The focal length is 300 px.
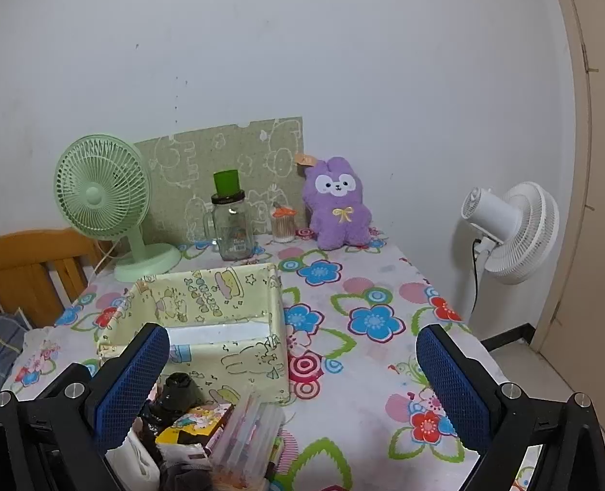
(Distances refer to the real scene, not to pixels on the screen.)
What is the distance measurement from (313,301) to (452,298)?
712mm

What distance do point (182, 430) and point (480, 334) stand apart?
1284 mm

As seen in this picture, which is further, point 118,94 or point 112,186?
point 118,94

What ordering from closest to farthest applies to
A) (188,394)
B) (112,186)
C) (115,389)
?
(115,389), (188,394), (112,186)

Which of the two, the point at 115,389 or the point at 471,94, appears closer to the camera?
the point at 115,389

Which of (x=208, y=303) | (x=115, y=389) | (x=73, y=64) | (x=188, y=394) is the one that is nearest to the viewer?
(x=115, y=389)

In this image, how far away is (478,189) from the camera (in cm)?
66.4

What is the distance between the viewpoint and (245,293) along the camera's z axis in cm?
40.2

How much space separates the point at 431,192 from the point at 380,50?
41.8 centimetres

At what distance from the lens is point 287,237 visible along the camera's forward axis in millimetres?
708

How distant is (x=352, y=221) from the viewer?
633mm

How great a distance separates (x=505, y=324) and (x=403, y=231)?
2.663 ft

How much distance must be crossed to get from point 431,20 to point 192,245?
0.909 metres

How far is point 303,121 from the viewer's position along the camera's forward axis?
2.223 ft

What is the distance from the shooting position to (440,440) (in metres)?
0.224

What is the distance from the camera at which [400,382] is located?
305 mm

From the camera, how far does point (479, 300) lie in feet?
3.308

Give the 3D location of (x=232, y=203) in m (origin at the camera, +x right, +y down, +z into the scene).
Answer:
(-0.142, -0.084, 0.592)

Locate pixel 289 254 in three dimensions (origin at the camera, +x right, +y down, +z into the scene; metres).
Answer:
(-0.029, 0.019, 0.645)

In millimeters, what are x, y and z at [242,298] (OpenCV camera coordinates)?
(-82, 73, 403)

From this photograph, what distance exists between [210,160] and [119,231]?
286 mm

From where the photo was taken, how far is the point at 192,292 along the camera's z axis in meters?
0.395

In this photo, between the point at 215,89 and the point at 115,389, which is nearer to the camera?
the point at 115,389
